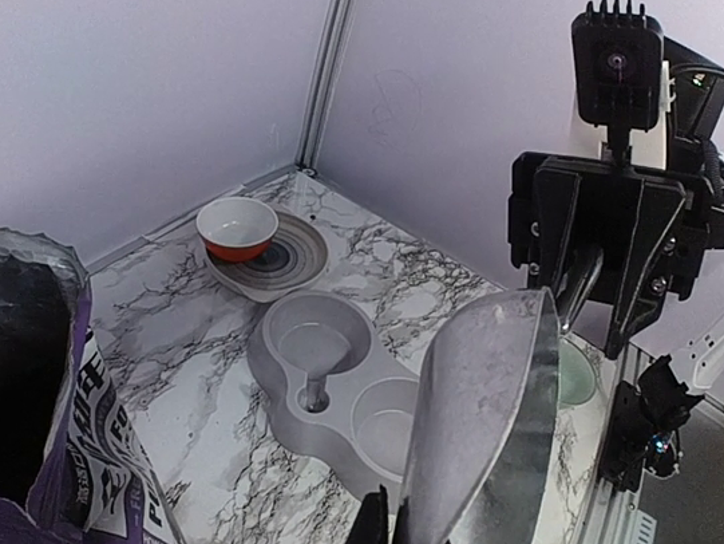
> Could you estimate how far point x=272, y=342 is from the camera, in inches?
19.8 in
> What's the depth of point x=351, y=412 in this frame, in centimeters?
45.4 cm
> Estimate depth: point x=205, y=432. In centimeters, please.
45.0 cm
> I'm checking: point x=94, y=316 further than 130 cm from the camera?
no
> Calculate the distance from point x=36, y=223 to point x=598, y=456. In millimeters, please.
814 mm
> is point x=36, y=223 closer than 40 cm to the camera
no
